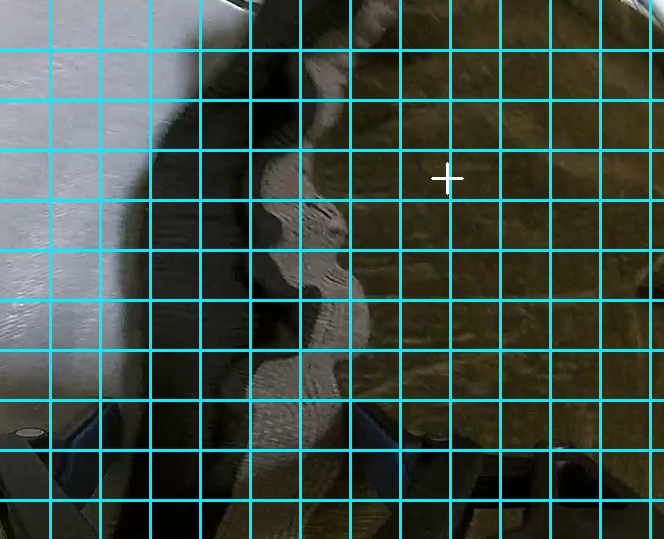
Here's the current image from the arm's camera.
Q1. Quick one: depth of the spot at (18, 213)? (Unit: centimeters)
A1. Close to 17.1 cm.

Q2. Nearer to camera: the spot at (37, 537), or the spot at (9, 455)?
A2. The spot at (37, 537), by the look of it.

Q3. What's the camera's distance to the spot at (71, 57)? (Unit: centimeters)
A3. Somewhere near 19.3 cm.

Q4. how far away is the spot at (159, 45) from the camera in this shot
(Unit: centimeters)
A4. I'd estimate 21.1 cm.

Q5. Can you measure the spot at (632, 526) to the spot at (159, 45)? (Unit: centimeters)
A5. It comes to 23.8 cm.

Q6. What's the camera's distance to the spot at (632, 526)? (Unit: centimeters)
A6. 6.5 cm or so.

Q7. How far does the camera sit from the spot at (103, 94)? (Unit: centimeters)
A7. 19.6 cm or so.

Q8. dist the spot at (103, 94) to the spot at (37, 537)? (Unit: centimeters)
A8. I get 18.7 cm.

